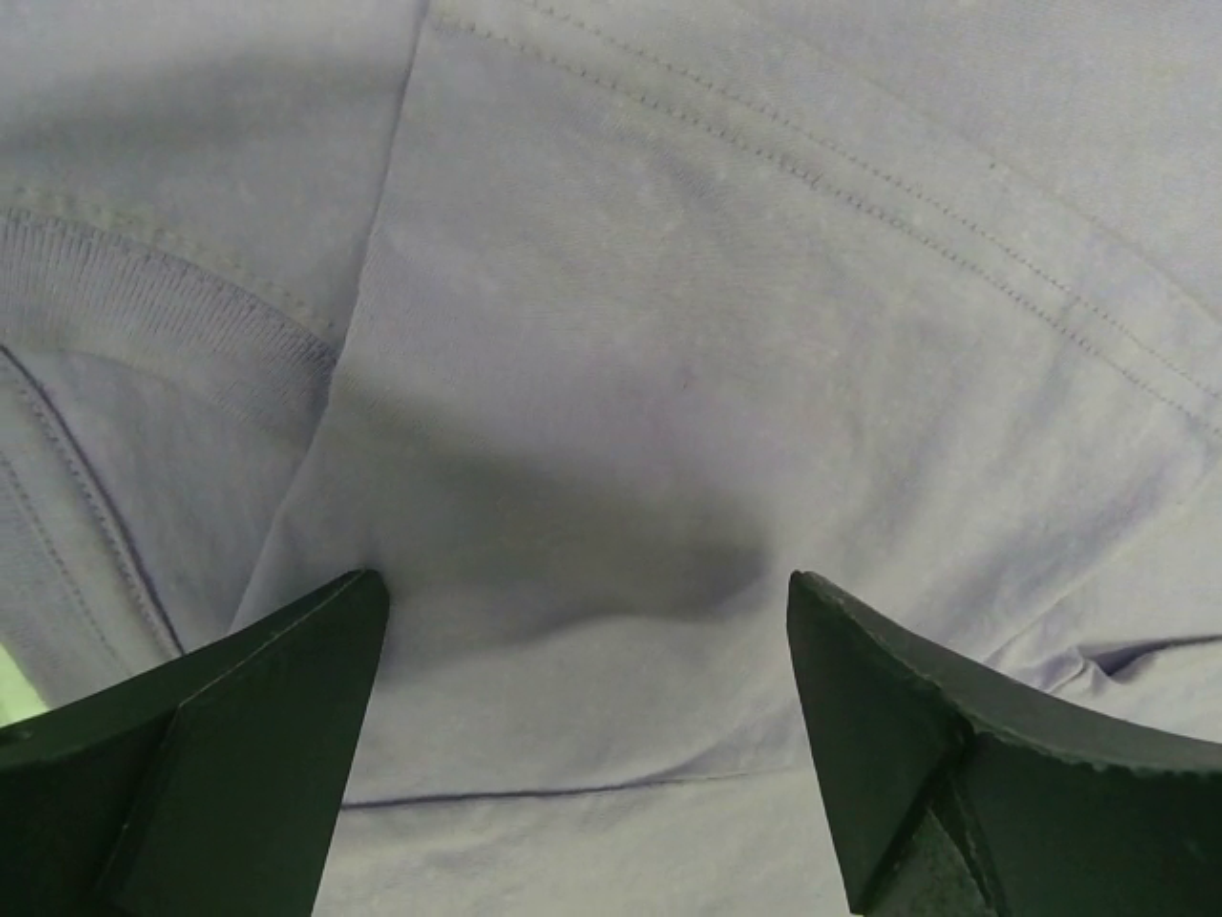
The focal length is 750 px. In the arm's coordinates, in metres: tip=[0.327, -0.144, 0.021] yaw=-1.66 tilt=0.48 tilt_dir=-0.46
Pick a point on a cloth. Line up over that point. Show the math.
Cloth: pixel (621, 314)
Spot straight below the gripper: (574, 559)
Offset right in the picture ≈ 0.009 m
Offset up in the picture ≈ 0.051 m
Picture right, in the arm's axes = (cos(yaw), sin(yaw)) = (cos(-1.66), sin(-1.66)) = (-0.089, -0.996)
Picture up, in the arm's axes = (-sin(yaw), cos(yaw)) = (0.996, -0.089)
Move = offset right × picture right + offset up × picture up = 0.009 × (-0.089, -0.996) + 0.051 × (0.996, -0.089) = (0.050, -0.014) m
New position = tip + move = (0.327, -0.144) + (0.050, -0.014) = (0.377, -0.158) m
Length of the move = √(0.050² + (-0.014)²) = 0.052 m
Lined up before moving (within 0.02 m)? 0.052 ≥ 0.02, so no
